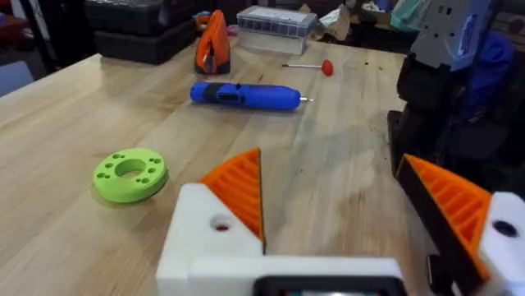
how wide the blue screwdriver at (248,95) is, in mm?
Approx. 42 mm.
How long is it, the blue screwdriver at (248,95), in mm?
Approx. 242 mm.
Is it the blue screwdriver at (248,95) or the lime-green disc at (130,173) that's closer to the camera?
The lime-green disc.
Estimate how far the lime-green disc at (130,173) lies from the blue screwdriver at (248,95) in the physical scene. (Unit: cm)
Approx. 24.5 cm.
